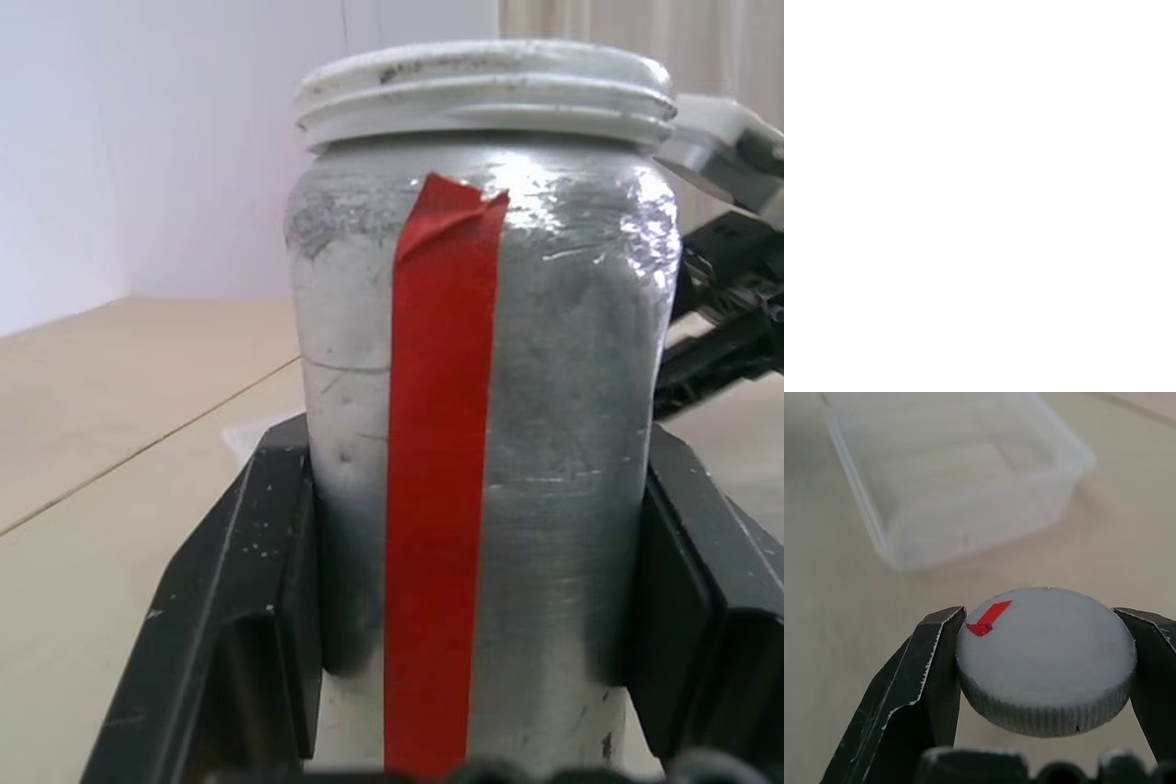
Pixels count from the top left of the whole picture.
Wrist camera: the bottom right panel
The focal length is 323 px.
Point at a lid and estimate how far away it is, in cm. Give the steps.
Position in the image: (1045, 655)
Opposite edges: (956, 662), (1136, 662)
Span in pixels = 1136 − 956 = 180 px
Real span ≈ 4.4 cm
Distance from the camera = focal length × real span ÷ span in pixels = 323 × 4.4 ÷ 180 = 7.9 cm
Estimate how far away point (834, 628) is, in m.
0.14
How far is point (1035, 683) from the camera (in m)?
0.07
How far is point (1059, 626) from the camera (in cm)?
8.6
